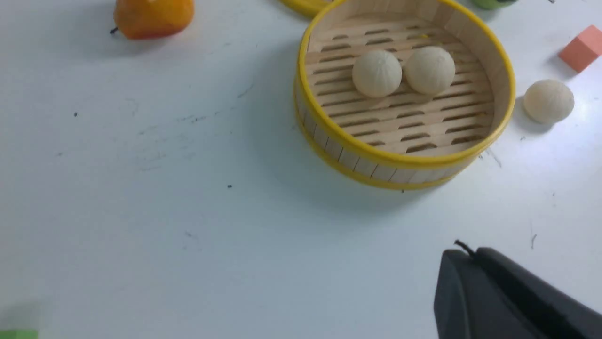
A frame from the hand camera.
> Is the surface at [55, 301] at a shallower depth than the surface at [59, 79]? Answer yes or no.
yes
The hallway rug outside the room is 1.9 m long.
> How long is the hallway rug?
The hallway rug is 1.9 m long.
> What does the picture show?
A round yellow-rimmed steamer basket holding two pale buns sits on a white surface, with another bun beside it, other colourful objects near the edges and a dark gripper at the lower right.
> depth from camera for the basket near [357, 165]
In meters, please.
0.412 m
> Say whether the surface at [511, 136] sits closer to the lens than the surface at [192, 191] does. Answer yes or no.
no
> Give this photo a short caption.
Steamer basket with buns on a white table
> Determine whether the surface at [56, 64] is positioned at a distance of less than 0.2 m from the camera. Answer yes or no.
no
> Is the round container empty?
No, it isn't.
